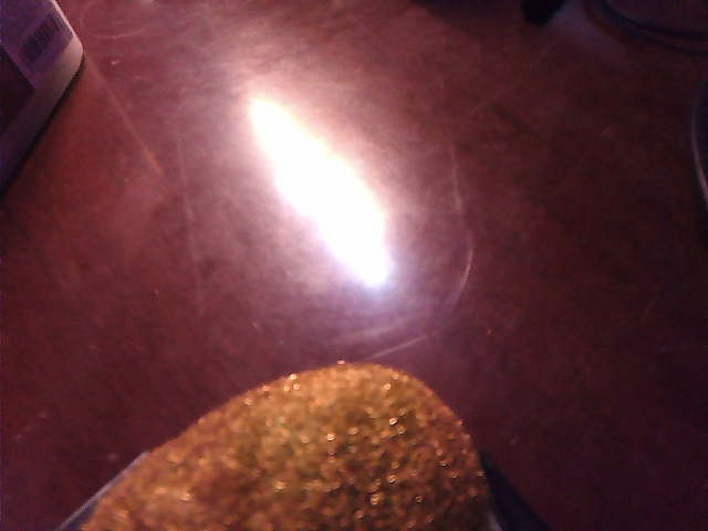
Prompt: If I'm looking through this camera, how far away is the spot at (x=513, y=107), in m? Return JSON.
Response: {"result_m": 0.193}

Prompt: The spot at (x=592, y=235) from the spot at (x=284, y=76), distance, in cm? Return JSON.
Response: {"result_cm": 14.2}

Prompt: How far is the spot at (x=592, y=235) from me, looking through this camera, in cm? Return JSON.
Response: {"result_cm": 15.8}

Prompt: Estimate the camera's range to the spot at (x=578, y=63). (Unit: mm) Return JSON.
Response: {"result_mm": 203}

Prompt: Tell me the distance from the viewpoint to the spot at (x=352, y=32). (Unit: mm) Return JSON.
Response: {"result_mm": 232}

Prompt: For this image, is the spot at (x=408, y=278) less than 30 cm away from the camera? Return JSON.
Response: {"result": true}

